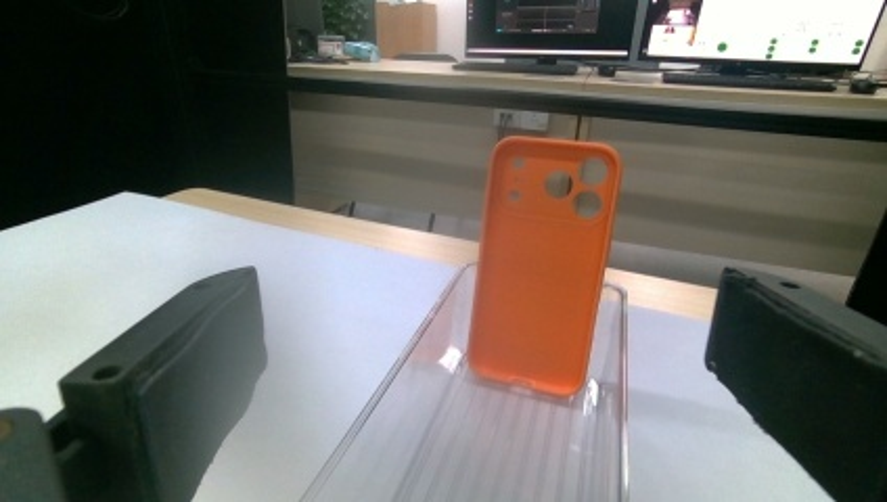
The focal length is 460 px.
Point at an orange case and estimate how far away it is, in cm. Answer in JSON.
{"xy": [544, 268], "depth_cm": 27.7}
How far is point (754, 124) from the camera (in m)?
0.91
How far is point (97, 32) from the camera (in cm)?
121.6
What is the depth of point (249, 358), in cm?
8.2
